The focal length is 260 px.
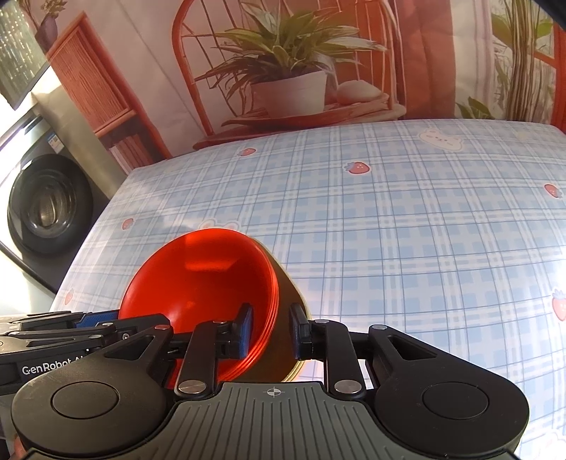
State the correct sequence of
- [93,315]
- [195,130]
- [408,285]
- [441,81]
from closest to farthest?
[93,315]
[408,285]
[441,81]
[195,130]

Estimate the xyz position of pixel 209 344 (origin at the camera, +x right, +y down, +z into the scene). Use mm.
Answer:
(-20, 31, 78)

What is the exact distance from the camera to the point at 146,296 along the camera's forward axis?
0.171 m

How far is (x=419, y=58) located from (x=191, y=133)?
51.2cm

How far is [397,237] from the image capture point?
0.744 ft

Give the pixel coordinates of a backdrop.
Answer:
(290,78)

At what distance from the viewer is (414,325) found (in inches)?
6.92

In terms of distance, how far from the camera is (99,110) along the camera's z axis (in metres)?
0.485

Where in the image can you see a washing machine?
(46, 205)

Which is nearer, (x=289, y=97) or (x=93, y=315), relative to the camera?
(x=93, y=315)

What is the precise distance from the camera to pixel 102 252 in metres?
0.373

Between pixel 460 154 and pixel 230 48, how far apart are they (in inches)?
16.39

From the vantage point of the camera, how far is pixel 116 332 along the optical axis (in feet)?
0.412

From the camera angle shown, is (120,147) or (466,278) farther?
(120,147)

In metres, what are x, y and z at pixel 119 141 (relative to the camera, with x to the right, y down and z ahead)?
(-0.393, -0.273, 0.563)

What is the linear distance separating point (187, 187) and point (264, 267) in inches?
11.71

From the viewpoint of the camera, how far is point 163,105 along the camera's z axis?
489mm

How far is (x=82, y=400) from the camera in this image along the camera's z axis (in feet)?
0.139

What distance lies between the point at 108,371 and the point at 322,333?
7.4 cm
